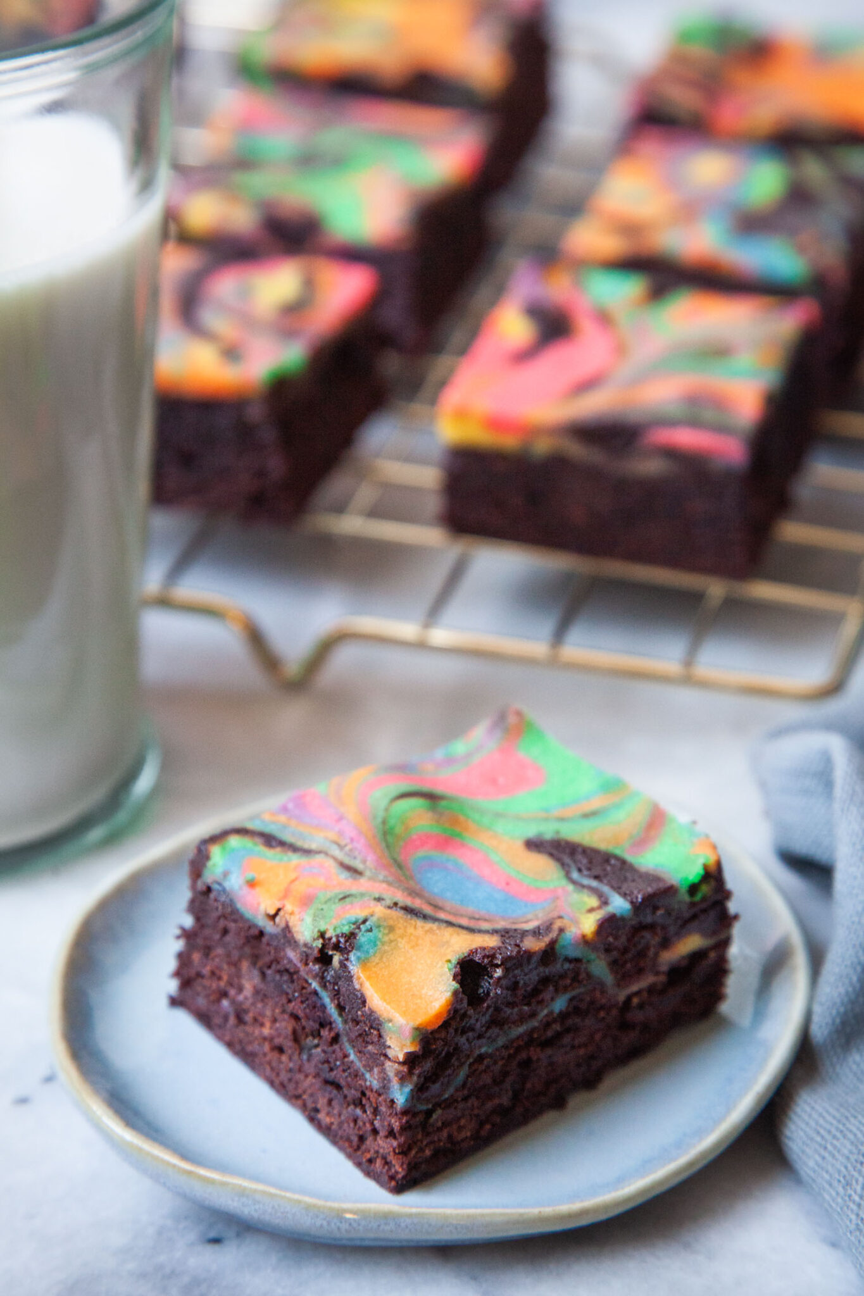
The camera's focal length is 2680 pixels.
the brownie seen at (452, 942) width estimate (cm):
7.0
dist the blue ceramic plate seen at (313, 1179) to the brownie seen at (452, 942) (cm):
4.9
the brownie seen at (452, 942) observed depth (cm):
46.8
